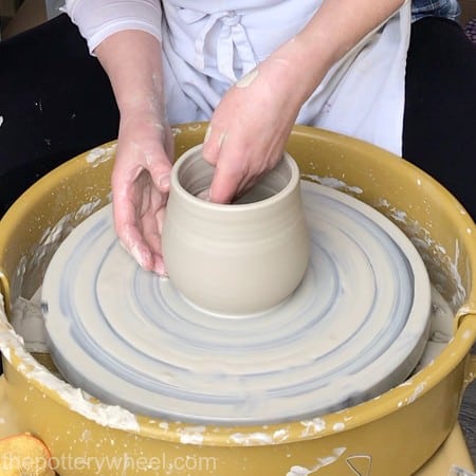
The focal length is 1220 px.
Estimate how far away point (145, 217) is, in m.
1.18
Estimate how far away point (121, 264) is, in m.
1.14
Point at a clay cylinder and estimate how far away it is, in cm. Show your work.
Position in the image: (234, 239)
Opposite edges: (170, 178), (291, 292)
Span in the image = √((291 − 170)² + (292 − 178)²) = 166 px
Physical span ≈ 14.1 cm
Depth = focal length × physical span ÷ span in the image = 1220 × 14.1 ÷ 166 = 103.6 cm
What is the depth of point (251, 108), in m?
1.04
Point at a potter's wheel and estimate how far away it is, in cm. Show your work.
Position in the image: (249, 353)
Opposite edges: (52, 337), (426, 312)
Span in the image = √((426 − 52)² + (337 − 312)²) = 375 px
Physical span ≈ 32.9 cm
Depth = focal length × physical span ÷ span in the image = 1220 × 32.9 ÷ 375 = 107.0 cm
